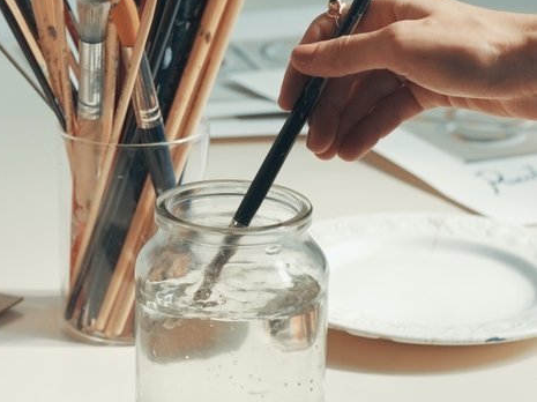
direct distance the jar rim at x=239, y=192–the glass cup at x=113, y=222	0.10 m
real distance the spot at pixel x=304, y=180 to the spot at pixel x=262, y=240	0.39 m
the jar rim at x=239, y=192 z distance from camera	0.88 m
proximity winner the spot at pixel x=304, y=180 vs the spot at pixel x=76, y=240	The spot at pixel x=76, y=240
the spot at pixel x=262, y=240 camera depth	0.84 m
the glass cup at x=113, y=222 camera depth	0.96 m
